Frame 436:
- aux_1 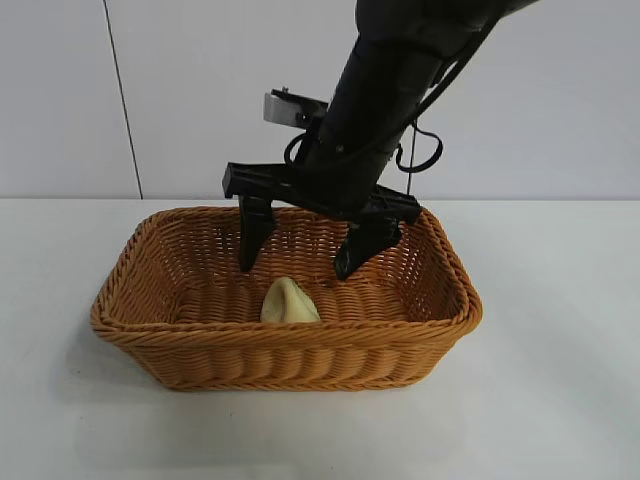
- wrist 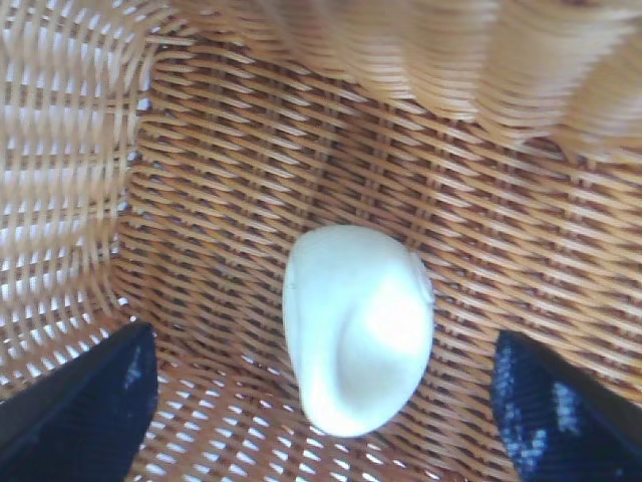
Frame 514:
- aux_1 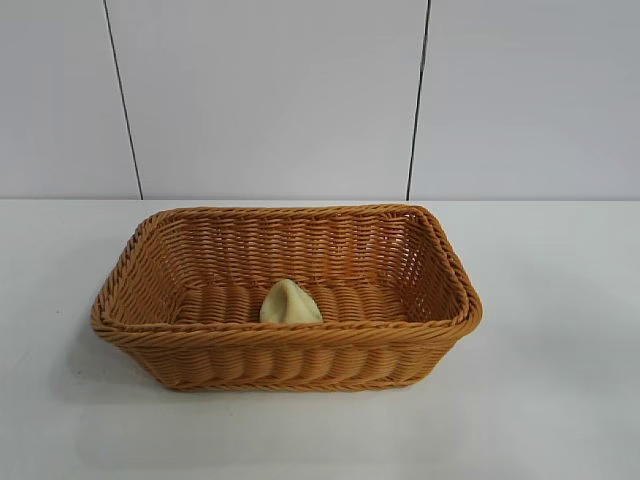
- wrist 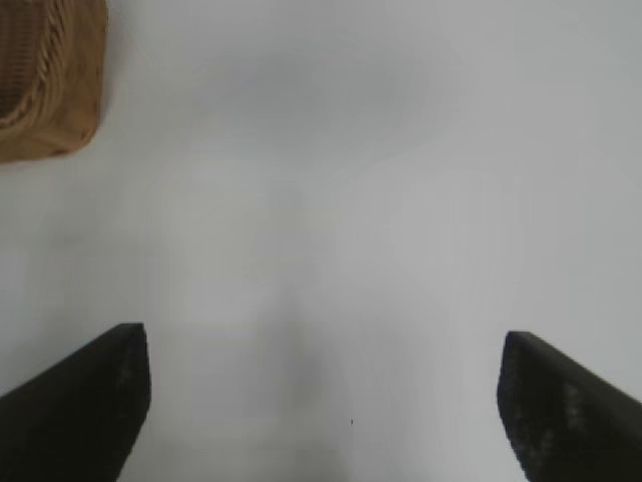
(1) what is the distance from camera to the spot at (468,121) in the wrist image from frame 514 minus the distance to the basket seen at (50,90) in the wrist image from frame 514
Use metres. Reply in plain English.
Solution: Looks like 0.064 metres.
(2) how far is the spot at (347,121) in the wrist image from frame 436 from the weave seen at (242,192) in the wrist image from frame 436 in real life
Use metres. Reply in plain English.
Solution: Roughly 0.049 metres.
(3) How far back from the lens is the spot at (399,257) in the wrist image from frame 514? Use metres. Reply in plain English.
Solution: Roughly 0.323 metres from the viewpoint.
